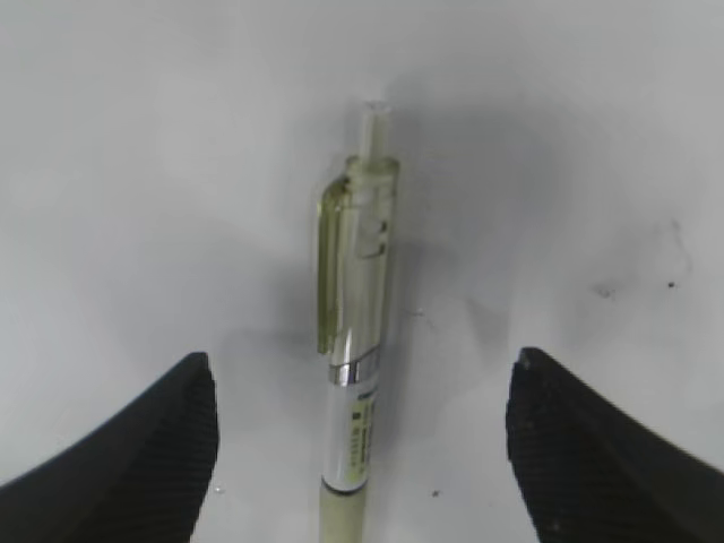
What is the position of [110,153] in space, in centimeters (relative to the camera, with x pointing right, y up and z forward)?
(-5.4, 2.0, 11.8)

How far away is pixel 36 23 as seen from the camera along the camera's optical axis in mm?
109

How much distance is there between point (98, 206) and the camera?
12.3cm

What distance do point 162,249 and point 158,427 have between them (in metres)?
0.050

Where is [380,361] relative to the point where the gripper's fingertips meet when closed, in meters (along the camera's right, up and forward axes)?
(0.005, -0.002, 0.015)

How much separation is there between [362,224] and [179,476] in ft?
0.185

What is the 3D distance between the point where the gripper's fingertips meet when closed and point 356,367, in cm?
0.4

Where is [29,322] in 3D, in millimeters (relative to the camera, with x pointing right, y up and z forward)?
(-81, -18, 136)

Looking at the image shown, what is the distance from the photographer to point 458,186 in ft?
0.385

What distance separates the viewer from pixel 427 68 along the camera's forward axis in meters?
0.109

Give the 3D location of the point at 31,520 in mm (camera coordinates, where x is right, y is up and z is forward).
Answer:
(-38, -31, 63)

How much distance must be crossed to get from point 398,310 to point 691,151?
0.069 metres

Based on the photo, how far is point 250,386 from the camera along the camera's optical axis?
141mm

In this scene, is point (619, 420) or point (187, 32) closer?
point (619, 420)

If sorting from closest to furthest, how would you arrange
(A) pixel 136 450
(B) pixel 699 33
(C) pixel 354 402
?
(A) pixel 136 450, (B) pixel 699 33, (C) pixel 354 402

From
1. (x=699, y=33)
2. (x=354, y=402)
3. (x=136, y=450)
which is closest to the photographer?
(x=136, y=450)

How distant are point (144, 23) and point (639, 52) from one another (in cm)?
9.5

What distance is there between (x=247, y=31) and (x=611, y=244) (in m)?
0.088

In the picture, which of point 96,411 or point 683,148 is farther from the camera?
point 96,411

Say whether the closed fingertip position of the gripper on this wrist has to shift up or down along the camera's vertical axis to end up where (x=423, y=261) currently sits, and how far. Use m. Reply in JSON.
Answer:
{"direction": "up", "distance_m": 0.023}

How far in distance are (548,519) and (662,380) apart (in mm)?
55

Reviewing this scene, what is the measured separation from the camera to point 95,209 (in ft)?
0.405

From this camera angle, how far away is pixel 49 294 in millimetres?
133

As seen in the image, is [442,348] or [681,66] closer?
[681,66]

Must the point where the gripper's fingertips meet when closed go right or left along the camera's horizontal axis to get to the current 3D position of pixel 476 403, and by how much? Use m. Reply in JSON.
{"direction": "right", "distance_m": 0.029}

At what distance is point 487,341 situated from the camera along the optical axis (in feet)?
0.435

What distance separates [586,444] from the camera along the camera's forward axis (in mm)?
83
